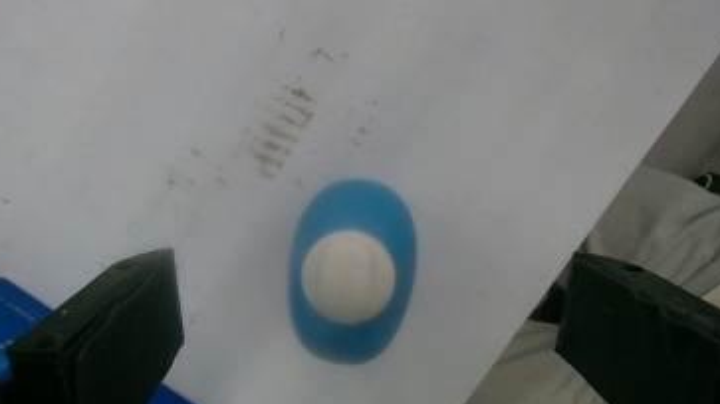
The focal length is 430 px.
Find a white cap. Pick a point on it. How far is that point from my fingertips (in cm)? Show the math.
Where the fingertips would meet: at (362, 266), depth ~ 11.4 cm
White cap: at (348, 276), depth ~ 14.3 cm
Forward = object depth - fingertip depth = 14.3 - 11.4 = 2.9 cm
Right of the fingertips ~ -0.2 cm
Down from the fingertips ~ 0.5 cm
Total distance = sqrt(forward**2 + right**2 + down**2) = sqrt(2.9**2 + (-0.2)**2 + 0.5**2) = 2.9 cm
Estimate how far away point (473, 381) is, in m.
0.338
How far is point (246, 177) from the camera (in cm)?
33.9
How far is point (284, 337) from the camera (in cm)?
34.9
